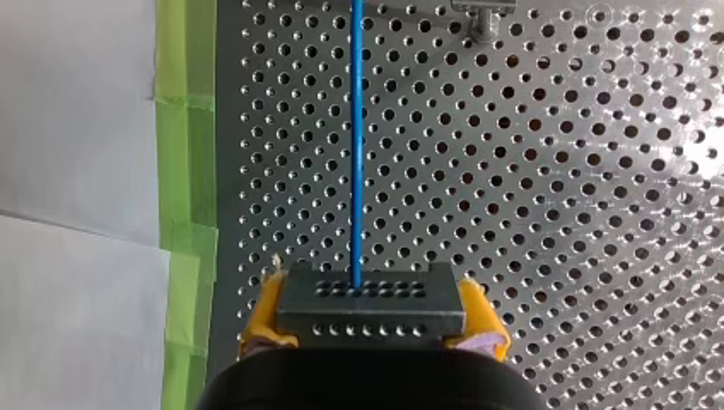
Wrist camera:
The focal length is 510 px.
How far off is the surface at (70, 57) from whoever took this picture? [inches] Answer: 16.4
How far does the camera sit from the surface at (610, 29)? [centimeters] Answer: 32.9
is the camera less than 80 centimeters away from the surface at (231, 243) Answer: Yes
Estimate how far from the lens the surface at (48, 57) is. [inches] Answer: 16.6
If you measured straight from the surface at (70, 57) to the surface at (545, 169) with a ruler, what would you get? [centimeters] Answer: 38.0
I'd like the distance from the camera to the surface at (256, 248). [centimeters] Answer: 41.1
